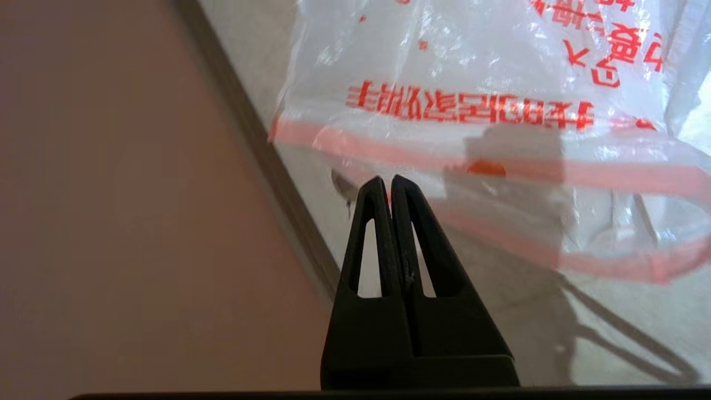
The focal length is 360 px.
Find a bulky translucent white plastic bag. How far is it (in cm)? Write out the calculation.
Location: (492, 98)
Edges: (281, 140), (679, 140)
Size in the image = 679 - 281 = 398 px
Physical size ~ 32.3 cm
Distance from the camera = focal length * physical size / size in the image = 360 * 32.3 / 398 = 29.2 cm
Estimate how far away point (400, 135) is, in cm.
33.4
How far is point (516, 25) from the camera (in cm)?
26.0
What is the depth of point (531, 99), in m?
0.26
